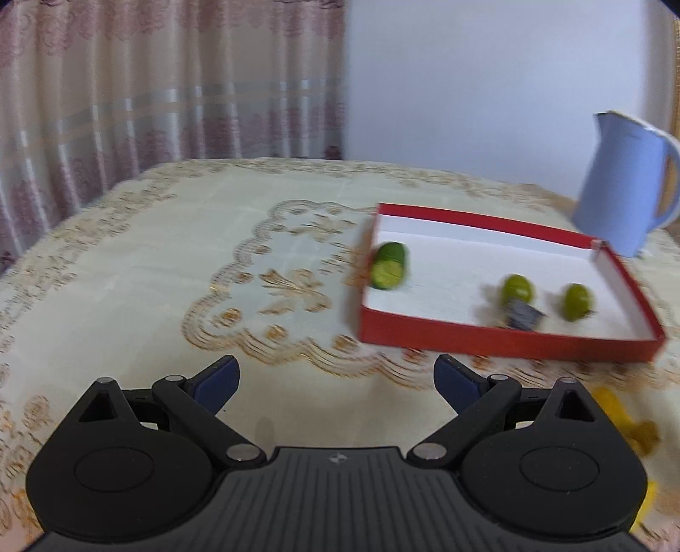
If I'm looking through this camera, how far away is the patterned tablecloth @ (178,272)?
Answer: 0.297 meters
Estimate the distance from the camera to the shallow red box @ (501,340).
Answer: 0.203 meters
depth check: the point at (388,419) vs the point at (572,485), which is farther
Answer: the point at (388,419)
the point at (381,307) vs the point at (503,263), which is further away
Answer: the point at (503,263)
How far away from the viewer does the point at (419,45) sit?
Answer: 0.920 meters
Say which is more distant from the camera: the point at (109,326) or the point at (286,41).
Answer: the point at (286,41)
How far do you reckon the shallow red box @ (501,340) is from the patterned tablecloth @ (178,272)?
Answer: 0.299 meters
